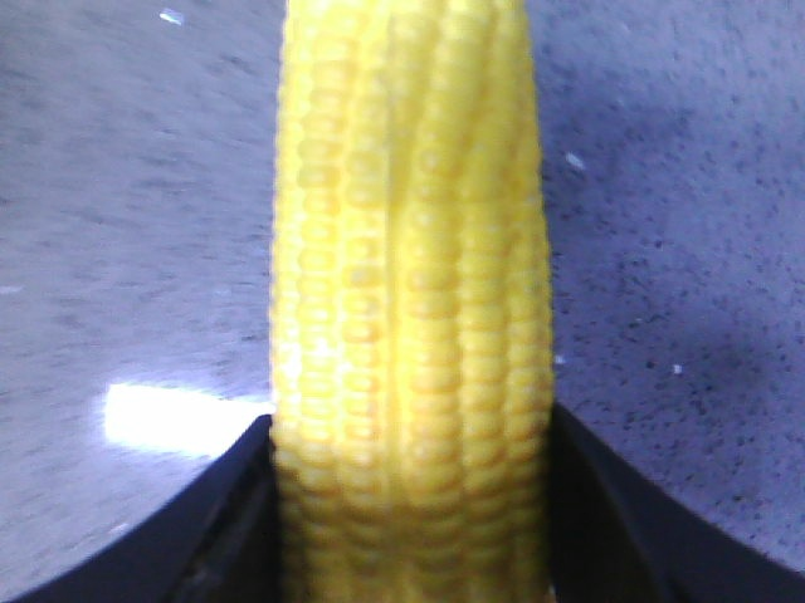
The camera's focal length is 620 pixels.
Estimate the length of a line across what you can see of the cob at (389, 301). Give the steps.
Physical size: about 4.4 cm
Edge pixels: (271, 301), (550, 301)
Size in pixels = 550 - 271 = 279 px
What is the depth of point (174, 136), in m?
0.235
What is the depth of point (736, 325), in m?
0.220
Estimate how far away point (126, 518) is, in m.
0.235
